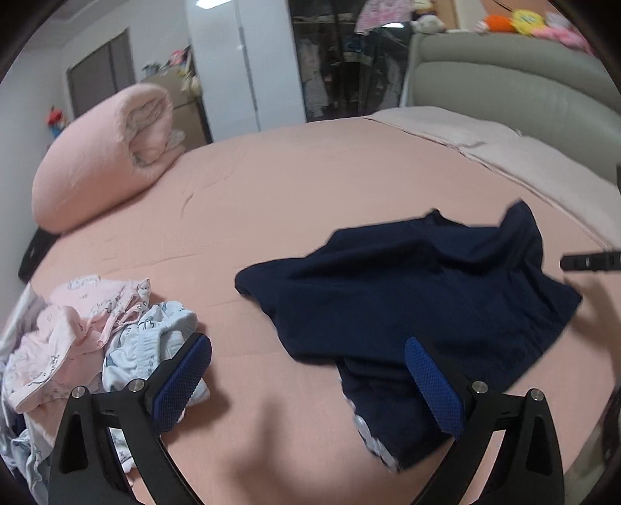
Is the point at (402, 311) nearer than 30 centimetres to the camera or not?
Yes.
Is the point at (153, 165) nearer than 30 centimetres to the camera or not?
No.
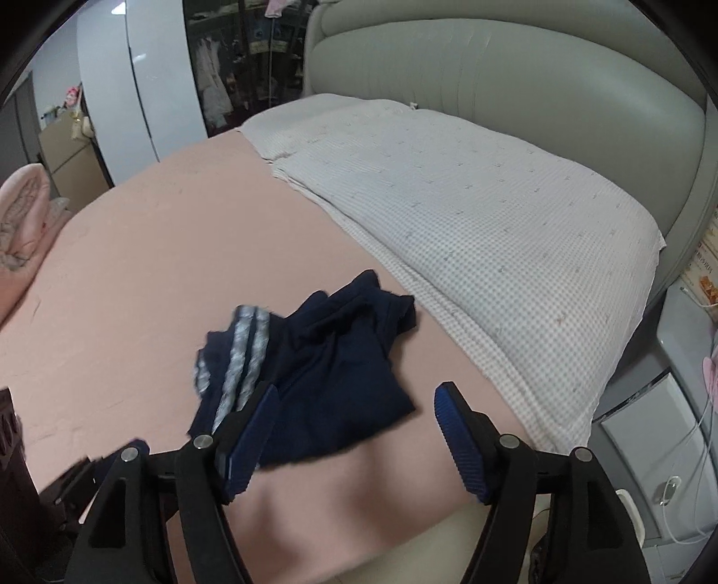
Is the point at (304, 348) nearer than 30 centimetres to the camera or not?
Yes.
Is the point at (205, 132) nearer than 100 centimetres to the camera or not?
No.
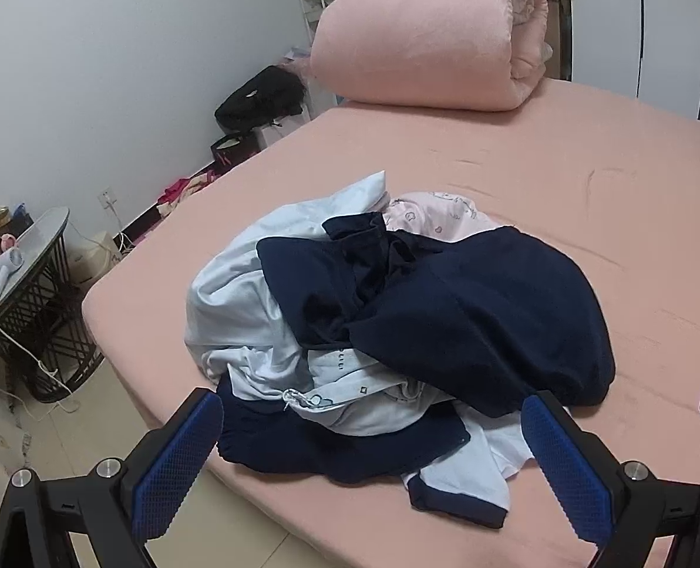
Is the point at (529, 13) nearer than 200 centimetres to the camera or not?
Yes.
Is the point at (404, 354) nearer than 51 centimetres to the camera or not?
Yes.
